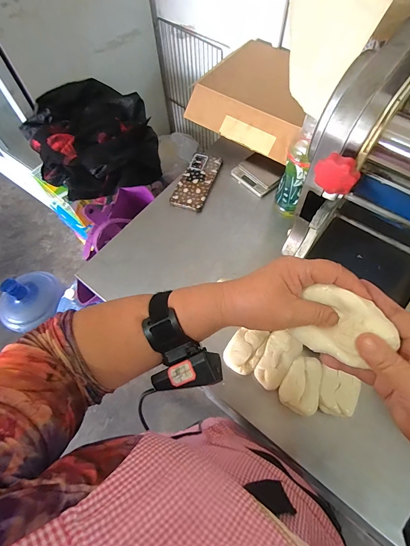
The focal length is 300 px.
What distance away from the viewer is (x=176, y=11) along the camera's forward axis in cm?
96.3

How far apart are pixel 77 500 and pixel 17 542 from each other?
36 millimetres

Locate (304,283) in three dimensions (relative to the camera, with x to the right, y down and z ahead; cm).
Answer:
(8.9, 0.9, 26.8)

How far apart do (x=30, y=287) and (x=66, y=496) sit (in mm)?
1047

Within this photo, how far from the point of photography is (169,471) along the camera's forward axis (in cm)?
23.3

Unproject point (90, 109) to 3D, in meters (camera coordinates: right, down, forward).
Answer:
(-0.344, -0.488, 0.894)

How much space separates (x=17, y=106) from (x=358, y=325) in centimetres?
104.6

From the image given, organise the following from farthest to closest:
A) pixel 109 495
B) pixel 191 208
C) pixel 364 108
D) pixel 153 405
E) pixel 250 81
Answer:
1. pixel 153 405
2. pixel 250 81
3. pixel 191 208
4. pixel 364 108
5. pixel 109 495

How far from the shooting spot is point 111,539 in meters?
0.18

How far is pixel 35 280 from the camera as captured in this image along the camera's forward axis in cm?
110.4

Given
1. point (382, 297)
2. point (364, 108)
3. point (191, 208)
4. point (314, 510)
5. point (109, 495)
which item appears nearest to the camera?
point (109, 495)

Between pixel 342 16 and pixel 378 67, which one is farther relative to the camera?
pixel 342 16

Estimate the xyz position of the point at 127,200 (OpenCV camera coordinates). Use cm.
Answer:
(-23.6, -22.0, 90.7)

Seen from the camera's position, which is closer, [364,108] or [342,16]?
[364,108]

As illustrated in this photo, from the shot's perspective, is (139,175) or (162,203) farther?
(139,175)

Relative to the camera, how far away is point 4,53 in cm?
75.9

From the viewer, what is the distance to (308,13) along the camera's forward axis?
1.258 feet

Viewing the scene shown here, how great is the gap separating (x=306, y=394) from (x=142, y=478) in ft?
1.08

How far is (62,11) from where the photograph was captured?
0.79 metres

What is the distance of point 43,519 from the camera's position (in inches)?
6.64

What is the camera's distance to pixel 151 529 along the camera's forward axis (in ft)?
0.63

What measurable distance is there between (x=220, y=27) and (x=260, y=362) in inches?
38.87

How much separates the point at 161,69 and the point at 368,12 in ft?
3.41
